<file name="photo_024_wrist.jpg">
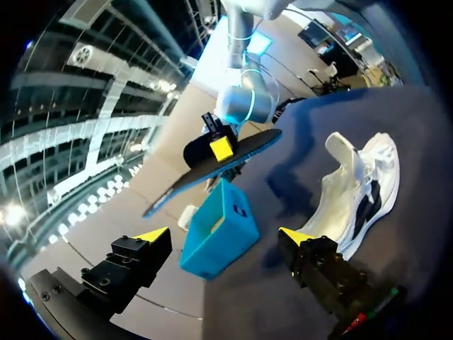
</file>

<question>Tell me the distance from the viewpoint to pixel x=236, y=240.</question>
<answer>43.2 cm</answer>
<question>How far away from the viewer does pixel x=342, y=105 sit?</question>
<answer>38.2 cm</answer>
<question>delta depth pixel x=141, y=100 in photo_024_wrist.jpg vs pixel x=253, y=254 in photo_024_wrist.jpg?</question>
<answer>401.8 cm</answer>
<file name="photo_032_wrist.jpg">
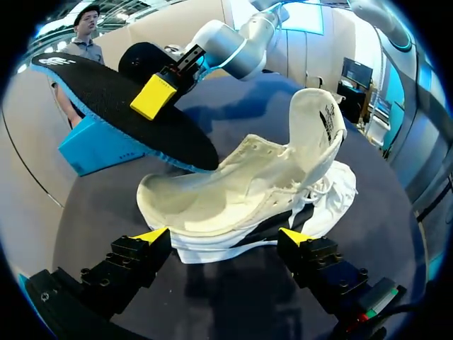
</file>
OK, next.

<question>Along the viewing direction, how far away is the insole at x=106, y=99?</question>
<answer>6.4 cm</answer>
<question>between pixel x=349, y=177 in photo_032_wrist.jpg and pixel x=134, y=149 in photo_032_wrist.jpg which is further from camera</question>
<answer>pixel x=134, y=149 in photo_032_wrist.jpg</answer>
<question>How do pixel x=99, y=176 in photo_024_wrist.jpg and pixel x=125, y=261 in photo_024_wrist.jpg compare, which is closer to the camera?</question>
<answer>pixel x=125, y=261 in photo_024_wrist.jpg</answer>
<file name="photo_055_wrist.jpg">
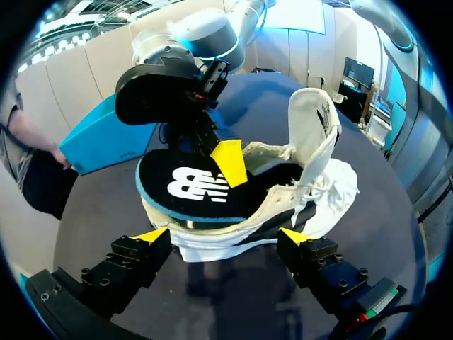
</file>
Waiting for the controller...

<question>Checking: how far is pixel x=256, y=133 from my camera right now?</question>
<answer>33.4 cm</answer>
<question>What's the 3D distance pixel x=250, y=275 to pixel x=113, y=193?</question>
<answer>31.7 cm</answer>
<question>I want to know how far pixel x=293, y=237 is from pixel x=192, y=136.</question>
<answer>12.9 cm</answer>
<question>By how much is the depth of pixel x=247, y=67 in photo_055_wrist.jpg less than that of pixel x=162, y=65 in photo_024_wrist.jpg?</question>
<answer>220.0 cm</answer>
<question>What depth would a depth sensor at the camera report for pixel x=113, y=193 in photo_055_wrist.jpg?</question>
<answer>26.8 cm</answer>
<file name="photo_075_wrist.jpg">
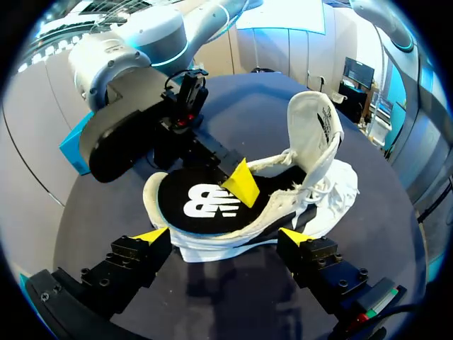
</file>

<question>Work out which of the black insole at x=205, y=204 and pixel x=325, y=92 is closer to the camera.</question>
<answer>the black insole at x=205, y=204</answer>
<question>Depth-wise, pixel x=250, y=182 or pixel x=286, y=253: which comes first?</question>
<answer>pixel x=286, y=253</answer>
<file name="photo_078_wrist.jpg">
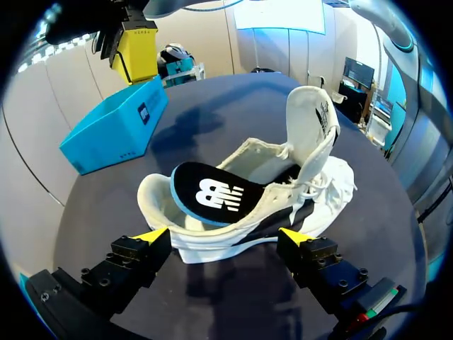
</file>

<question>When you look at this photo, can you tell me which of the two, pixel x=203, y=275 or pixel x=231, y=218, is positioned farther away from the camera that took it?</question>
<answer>pixel x=203, y=275</answer>
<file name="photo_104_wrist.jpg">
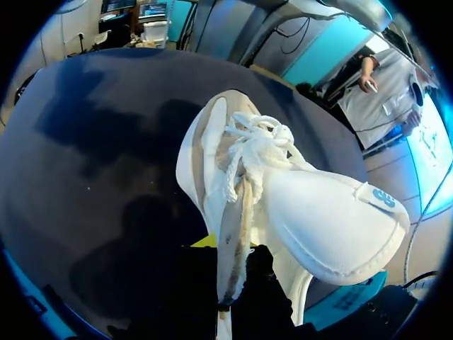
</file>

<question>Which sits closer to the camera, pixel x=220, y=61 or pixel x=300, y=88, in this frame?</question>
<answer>pixel x=220, y=61</answer>
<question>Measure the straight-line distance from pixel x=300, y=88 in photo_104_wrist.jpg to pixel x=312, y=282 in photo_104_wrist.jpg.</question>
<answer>268.5 cm</answer>
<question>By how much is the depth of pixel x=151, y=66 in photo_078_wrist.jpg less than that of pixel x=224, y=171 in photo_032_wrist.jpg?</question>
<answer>8.1 cm</answer>
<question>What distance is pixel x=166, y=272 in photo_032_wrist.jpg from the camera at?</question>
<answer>16.2 cm</answer>
